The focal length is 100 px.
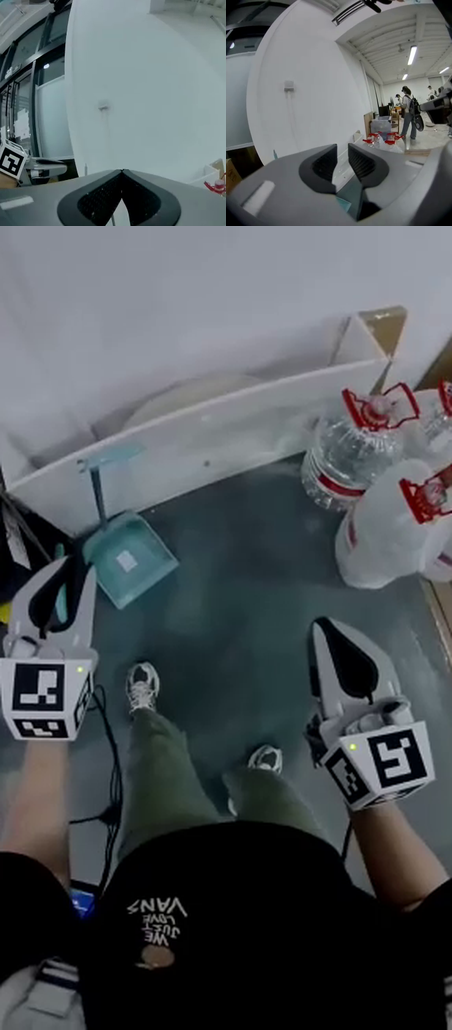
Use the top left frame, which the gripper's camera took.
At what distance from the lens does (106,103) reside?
2.968 feet

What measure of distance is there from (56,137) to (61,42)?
5.241 ft

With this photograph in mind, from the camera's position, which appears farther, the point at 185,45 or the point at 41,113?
the point at 41,113

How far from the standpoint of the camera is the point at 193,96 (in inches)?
29.07

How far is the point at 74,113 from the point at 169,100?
2.838ft

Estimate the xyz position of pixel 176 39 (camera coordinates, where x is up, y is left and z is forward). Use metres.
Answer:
(0.832, -0.674, 0.861)

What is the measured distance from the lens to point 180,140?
0.707 m

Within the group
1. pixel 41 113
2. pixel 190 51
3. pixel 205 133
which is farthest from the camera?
pixel 41 113

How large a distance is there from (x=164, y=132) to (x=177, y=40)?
1021mm

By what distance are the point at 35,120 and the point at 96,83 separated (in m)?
1.300

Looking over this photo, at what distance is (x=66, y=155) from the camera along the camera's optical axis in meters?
1.287

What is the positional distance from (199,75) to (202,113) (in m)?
0.383

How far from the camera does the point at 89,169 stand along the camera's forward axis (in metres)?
0.833

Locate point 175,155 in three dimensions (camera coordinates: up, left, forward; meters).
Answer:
(-0.350, -0.510, 0.694)

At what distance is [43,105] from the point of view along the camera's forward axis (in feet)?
5.011

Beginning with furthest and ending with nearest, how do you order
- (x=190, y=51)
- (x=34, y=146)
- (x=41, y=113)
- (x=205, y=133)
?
(x=41, y=113), (x=34, y=146), (x=190, y=51), (x=205, y=133)

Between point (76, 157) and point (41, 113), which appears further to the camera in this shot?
point (41, 113)

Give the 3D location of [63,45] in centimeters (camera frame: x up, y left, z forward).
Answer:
(116.5, 86.4, 151.3)

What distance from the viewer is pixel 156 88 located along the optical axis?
824 mm

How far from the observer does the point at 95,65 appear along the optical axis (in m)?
0.995

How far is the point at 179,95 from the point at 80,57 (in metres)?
1.082

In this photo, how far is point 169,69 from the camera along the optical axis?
0.828 meters

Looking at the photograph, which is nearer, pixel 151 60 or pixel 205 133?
pixel 205 133
